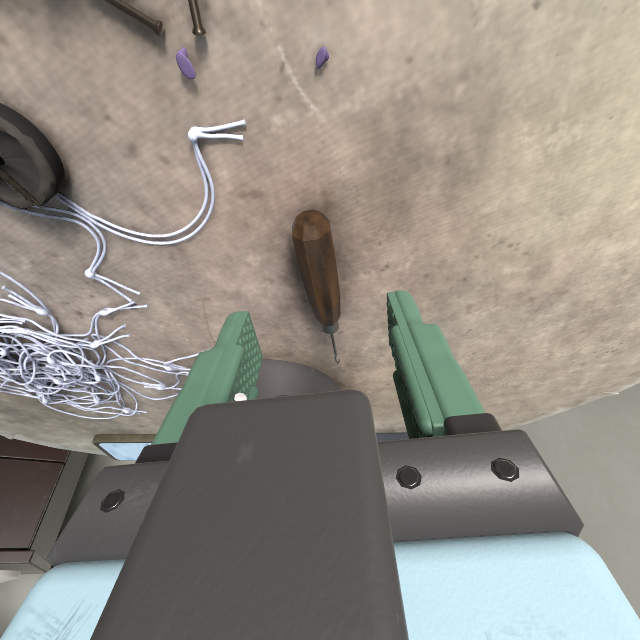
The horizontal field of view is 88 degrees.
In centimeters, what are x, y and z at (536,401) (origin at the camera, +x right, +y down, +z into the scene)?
(24.6, 9.3, 37.6)

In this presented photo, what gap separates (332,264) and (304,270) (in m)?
0.015

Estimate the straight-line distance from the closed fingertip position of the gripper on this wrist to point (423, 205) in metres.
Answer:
0.083

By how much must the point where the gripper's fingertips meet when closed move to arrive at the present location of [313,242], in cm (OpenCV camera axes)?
(-0.4, -4.1, 0.4)

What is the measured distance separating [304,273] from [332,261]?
0.017 m

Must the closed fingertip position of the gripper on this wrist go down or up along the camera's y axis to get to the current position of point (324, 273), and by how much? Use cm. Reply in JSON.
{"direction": "up", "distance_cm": 2.8}

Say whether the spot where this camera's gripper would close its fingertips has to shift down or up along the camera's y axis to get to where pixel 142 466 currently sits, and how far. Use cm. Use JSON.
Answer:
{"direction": "down", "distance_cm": 3.0}

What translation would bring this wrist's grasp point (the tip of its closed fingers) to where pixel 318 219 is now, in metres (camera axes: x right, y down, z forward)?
(-0.001, -0.052, 0.002)

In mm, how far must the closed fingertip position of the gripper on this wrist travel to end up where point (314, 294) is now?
38

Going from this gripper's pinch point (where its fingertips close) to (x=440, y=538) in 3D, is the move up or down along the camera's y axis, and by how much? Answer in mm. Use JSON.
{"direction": "down", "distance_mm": 33}

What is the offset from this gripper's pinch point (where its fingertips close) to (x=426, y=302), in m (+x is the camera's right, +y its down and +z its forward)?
(0.074, -0.015, 0.074)

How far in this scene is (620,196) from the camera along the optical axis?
6.77 inches

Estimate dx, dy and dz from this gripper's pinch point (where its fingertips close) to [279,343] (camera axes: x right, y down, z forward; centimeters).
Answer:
(-3.3, 1.6, 10.6)

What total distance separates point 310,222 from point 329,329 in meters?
0.085

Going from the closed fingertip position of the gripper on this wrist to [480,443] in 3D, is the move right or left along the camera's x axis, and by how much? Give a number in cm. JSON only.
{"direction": "right", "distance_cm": 3.2}

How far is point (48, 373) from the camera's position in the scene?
0.274m

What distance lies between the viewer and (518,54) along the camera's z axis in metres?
0.123

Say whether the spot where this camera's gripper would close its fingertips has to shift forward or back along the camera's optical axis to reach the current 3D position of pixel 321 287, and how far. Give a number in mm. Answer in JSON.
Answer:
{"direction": "forward", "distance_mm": 28}

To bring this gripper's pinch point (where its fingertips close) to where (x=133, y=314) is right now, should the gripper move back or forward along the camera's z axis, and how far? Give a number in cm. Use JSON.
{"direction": "forward", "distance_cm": 7.1}

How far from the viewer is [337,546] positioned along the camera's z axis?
0.036 m
